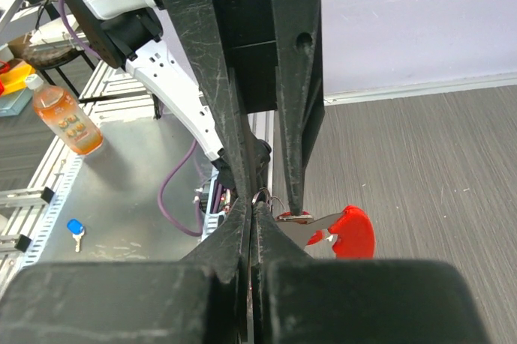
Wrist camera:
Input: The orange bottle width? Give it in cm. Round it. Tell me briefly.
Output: Probably around 8 centimeters.
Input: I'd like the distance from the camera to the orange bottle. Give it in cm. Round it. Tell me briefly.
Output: Estimated at 68 centimeters.
